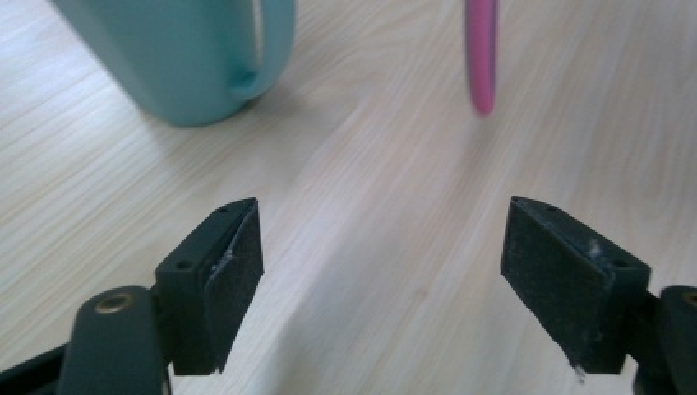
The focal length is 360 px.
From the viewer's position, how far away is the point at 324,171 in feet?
0.60

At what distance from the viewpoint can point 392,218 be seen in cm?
17.3

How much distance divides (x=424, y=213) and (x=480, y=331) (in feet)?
0.19

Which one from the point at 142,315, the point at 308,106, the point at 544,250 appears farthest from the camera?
the point at 308,106

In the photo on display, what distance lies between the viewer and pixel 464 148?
7.83 inches

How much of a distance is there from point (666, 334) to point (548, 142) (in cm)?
17.1

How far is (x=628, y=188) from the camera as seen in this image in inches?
7.61

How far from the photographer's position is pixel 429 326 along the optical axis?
14.8 cm

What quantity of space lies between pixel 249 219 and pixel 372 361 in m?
0.09

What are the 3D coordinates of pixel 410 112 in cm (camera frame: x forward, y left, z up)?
(20.9, -3.7, 4.9)

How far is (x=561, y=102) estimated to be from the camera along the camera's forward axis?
225 mm

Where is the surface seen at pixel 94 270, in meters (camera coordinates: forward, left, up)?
(0.149, 0.106, -0.031)

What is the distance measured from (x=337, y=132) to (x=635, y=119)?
18.9 centimetres

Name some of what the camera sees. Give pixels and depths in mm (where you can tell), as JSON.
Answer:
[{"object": "toothbrush", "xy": [480, 58]}, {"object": "cup", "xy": [176, 58], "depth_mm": 150}]

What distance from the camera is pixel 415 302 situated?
0.15m

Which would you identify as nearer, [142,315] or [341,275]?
[142,315]

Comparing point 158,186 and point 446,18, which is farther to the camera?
point 446,18

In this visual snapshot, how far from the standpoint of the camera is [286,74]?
217mm
